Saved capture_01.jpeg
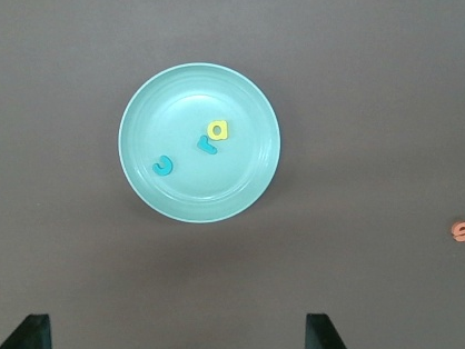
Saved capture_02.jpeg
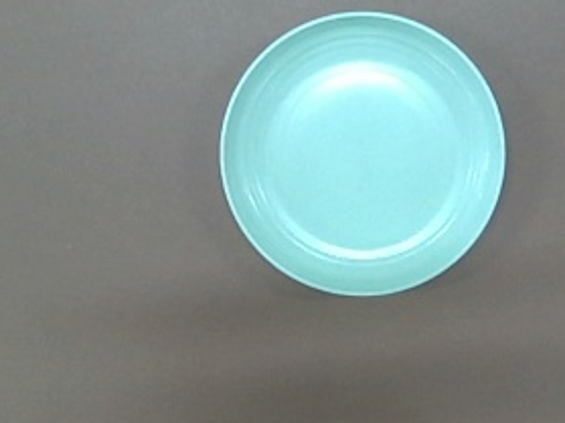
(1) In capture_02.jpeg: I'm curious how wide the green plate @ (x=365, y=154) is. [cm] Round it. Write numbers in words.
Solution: Twenty centimetres
